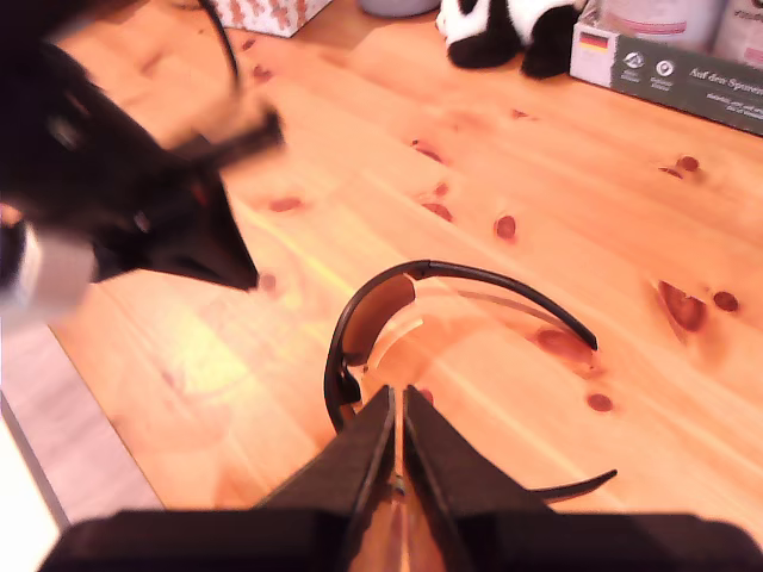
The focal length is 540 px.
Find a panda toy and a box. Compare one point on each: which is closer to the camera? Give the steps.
Panda toy: pixel (485, 32), depth ≈ 53.7 cm
Box: pixel (719, 89), depth ≈ 42.4 cm
Comparison: 42.4 < 53.7
Closer to the camera: box
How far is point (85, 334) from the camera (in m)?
0.41
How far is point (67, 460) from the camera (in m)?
0.35
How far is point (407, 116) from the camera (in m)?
0.52
